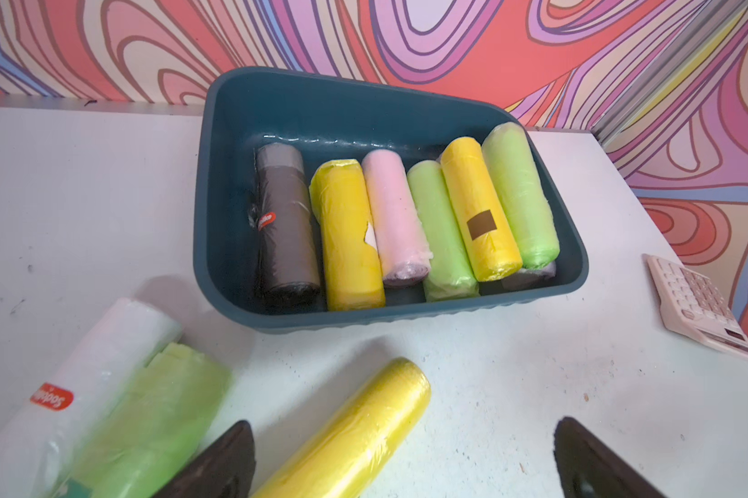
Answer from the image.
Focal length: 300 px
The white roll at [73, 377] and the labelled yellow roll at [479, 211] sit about 30 cm from each other.
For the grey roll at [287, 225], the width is 5 cm.
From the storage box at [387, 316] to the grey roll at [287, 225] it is 12 cm.
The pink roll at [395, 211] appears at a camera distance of 29 cm.
